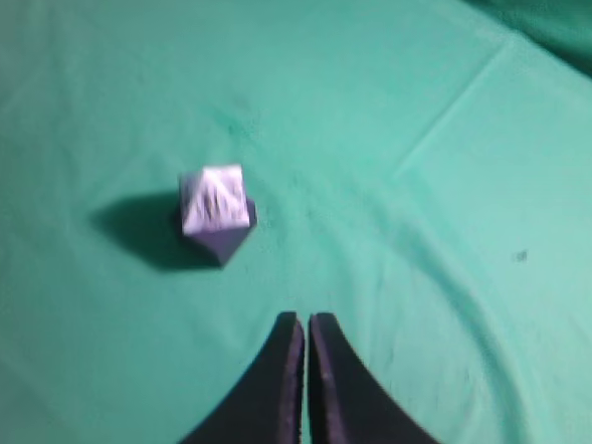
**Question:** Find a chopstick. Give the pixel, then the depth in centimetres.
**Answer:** Not in the image.

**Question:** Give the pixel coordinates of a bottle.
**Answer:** Bottle not visible.

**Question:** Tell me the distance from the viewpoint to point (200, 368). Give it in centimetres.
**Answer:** 45.7

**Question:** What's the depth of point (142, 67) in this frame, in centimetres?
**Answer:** 57.4

